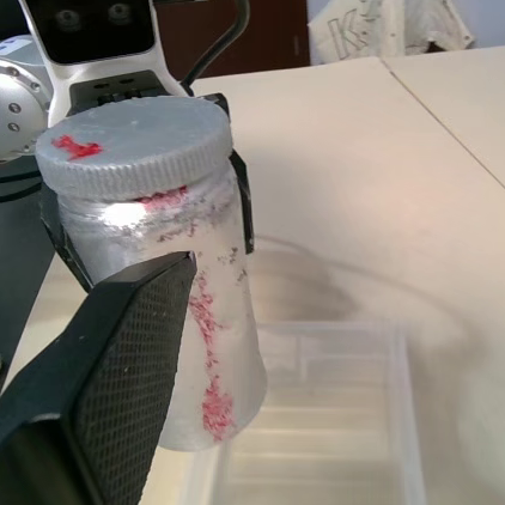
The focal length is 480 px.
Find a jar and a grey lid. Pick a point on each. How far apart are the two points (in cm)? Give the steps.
Jar: pixel (140, 174), depth ≈ 11.7 cm
Grey lid: pixel (132, 150), depth ≈ 12.0 cm
Difference across the image ≈ 0.7 cm
Depth difference = 12.0 − 11.7 = 0.3 cm
Distance = √(difference across the image² + depth difference²) = √(0.7² + 0.3²) = 0.8 cm
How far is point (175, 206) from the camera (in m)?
0.12
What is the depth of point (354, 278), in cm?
35.9
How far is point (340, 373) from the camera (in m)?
0.29
